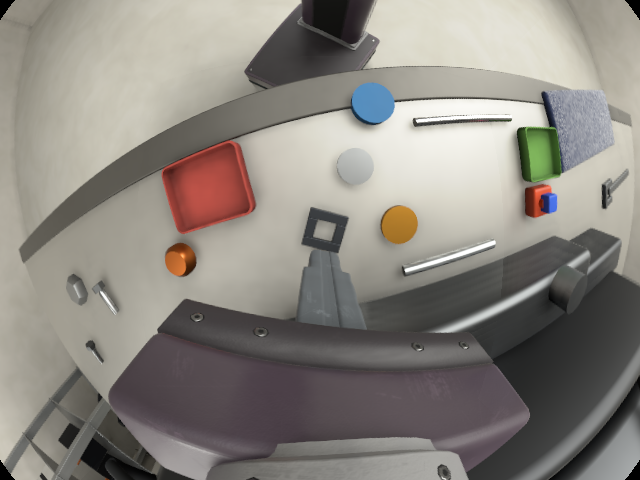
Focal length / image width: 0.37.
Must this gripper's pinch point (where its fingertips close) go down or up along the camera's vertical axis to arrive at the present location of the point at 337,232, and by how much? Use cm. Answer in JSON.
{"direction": "up", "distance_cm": 2.9}

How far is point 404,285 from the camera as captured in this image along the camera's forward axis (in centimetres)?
31.9

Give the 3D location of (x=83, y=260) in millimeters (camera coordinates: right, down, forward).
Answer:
(-471, 41, 294)

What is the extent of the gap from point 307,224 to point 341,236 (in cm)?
4.4

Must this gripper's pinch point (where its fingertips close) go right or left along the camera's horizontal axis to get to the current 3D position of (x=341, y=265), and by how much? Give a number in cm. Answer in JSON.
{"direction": "right", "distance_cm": 2.7}

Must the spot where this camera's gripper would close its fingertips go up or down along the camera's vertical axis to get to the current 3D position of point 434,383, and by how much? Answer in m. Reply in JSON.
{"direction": "down", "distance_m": 0.019}

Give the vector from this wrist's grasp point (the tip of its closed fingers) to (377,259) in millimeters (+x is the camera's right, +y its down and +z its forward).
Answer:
(75, 6, 121)

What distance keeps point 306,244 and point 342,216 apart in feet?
0.184

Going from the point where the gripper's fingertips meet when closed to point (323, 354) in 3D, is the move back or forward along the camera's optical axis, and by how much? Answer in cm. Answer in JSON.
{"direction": "back", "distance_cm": 12.5}

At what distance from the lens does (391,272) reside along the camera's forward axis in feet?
1.025

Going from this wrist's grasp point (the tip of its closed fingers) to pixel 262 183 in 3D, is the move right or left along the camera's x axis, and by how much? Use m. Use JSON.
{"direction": "left", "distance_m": 0.072}

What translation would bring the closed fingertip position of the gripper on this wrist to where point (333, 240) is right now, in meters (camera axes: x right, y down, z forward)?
(0.015, -0.019, 0.104)

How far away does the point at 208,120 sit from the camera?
0.243 m

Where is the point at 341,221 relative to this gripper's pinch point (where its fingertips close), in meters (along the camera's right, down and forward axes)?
(0.024, -0.042, 0.097)

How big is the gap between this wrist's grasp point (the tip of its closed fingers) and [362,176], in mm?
135

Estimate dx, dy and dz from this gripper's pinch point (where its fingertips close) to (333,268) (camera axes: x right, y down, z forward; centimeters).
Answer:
(0.7, -0.2, -3.6)

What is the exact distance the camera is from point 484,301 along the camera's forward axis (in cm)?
23.0

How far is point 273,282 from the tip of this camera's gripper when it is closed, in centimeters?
14.7

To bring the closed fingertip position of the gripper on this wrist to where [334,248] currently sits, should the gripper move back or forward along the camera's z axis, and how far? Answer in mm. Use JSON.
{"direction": "forward", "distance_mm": 107}

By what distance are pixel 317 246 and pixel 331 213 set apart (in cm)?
4.5
